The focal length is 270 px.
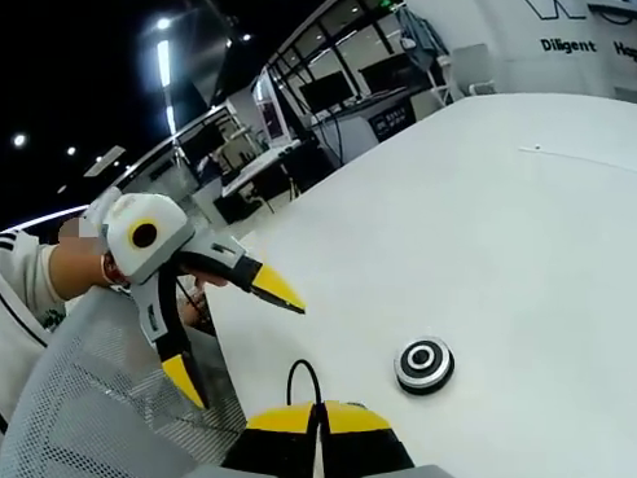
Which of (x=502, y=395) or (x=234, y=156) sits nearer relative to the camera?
(x=502, y=395)

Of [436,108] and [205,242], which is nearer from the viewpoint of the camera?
[205,242]

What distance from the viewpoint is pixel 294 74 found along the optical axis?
422.9cm

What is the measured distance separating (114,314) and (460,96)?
8.668 feet

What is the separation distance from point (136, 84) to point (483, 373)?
4247mm

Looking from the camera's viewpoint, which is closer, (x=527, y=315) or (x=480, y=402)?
(x=480, y=402)

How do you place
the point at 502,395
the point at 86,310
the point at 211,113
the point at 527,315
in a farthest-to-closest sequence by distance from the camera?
the point at 211,113, the point at 86,310, the point at 527,315, the point at 502,395

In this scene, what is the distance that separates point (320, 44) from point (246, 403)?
4.70m

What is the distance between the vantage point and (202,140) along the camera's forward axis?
343.2 centimetres

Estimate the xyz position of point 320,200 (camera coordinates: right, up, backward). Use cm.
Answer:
(0.5, 8.6, -60.5)

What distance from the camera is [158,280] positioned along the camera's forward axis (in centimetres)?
21.3

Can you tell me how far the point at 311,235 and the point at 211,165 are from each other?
3698 mm

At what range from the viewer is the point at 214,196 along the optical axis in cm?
370.6

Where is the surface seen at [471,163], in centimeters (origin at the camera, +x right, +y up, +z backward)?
(26.7, 13.9, -41.6)

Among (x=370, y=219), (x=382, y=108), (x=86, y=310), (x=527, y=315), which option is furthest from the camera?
(x=382, y=108)

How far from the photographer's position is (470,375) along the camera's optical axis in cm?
15.5

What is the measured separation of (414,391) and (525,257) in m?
0.17

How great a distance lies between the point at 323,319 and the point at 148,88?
14.063ft

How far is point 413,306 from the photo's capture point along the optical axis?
237 mm

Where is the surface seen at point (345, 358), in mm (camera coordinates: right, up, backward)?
(24, -105, -225)

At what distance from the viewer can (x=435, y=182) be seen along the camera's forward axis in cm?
42.1

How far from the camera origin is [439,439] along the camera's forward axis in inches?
5.01

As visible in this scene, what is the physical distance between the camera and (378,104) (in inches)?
79.33
